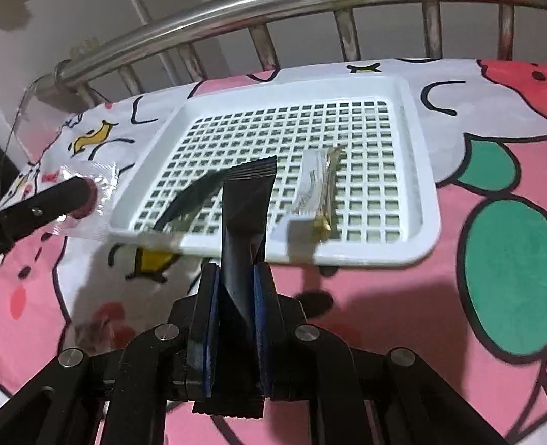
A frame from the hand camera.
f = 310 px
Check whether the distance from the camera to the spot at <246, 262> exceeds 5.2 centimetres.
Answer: yes
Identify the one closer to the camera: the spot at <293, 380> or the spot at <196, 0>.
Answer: the spot at <293, 380>
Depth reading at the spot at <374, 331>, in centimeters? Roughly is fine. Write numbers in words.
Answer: twenty centimetres
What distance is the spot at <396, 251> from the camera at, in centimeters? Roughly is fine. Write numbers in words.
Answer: twenty centimetres
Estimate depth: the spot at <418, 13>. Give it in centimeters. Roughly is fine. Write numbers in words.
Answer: one hundred eight centimetres
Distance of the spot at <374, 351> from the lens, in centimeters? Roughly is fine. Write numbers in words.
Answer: twenty centimetres
